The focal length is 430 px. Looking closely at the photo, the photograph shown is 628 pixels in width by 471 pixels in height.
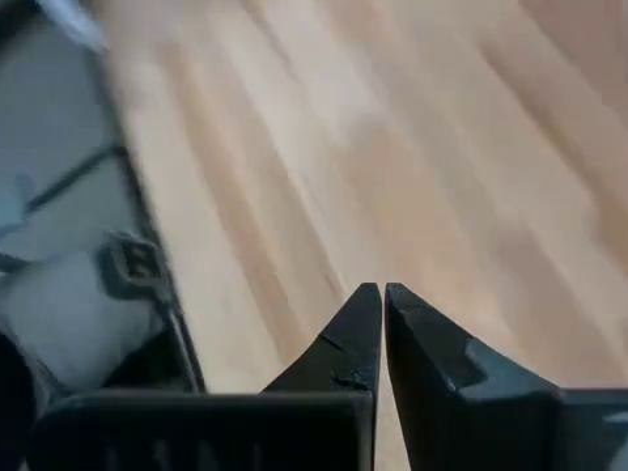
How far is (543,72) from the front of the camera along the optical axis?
0.282 meters

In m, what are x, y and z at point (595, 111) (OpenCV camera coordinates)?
(0.185, -0.081, 0.263)

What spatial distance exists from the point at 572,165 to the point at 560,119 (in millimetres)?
33

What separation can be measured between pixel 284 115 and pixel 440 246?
17.8cm

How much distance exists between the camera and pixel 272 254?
13.84 inches

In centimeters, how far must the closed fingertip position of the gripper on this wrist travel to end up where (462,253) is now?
19.6

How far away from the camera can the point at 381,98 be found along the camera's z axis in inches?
13.16

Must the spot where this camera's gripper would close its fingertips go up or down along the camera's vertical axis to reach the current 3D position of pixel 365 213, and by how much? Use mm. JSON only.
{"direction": "up", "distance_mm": 35}

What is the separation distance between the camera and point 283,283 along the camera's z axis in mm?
343

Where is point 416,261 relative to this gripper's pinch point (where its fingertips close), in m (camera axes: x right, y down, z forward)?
(0.054, 0.000, 0.191)

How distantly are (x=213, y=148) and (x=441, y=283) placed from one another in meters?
0.240

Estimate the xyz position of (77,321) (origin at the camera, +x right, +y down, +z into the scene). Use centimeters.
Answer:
(-36.0, 13.1, 67.8)

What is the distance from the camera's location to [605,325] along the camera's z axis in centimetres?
24.0

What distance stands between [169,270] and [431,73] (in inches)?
10.99

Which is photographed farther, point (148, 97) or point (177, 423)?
point (148, 97)

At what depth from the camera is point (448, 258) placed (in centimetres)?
28.9

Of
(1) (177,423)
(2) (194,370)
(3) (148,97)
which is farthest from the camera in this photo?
(3) (148,97)

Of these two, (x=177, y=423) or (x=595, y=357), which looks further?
(x=595, y=357)

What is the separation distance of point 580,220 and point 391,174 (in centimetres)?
13.1

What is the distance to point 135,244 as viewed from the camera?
374 millimetres

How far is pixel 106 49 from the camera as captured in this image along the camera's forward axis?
0.502 metres

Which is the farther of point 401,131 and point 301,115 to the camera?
point 301,115

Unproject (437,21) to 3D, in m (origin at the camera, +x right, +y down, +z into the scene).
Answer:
(0.097, -0.168, 0.325)

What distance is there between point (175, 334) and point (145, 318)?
363mm

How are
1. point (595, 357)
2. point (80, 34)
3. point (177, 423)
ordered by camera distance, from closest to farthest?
1. point (177, 423)
2. point (595, 357)
3. point (80, 34)

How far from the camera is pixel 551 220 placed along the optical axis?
0.264 meters

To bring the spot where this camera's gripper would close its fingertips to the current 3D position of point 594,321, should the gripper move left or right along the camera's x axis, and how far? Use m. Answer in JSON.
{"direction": "right", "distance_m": 0.150}
